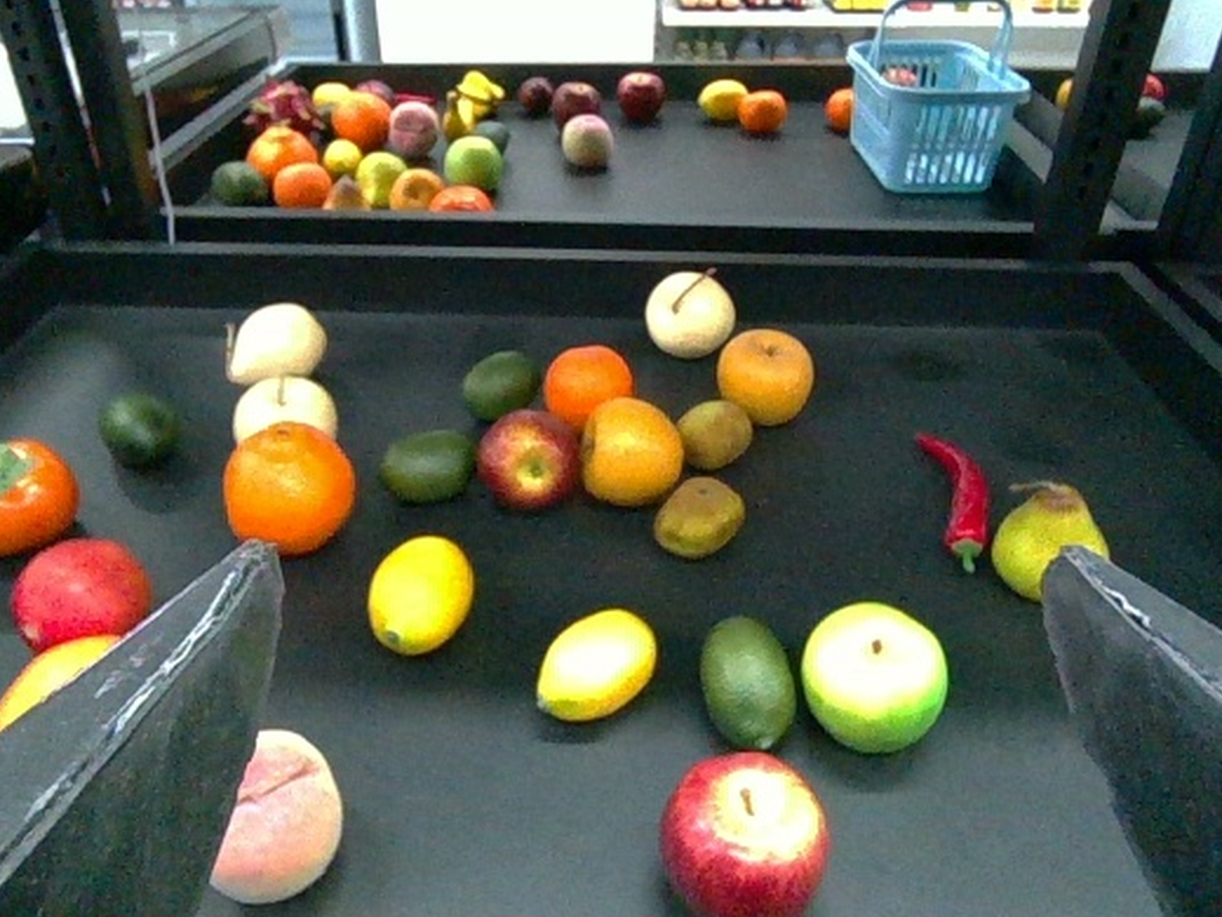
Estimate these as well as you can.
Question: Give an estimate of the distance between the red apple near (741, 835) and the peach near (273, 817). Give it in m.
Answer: I get 0.229 metres.

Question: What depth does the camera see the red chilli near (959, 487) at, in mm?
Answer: Looks like 738 millimetres.

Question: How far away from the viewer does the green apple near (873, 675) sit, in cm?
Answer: Maybe 54.3 centimetres.

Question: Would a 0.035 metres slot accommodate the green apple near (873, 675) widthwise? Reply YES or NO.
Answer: NO

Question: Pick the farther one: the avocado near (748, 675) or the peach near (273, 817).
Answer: The avocado, it's more distant.

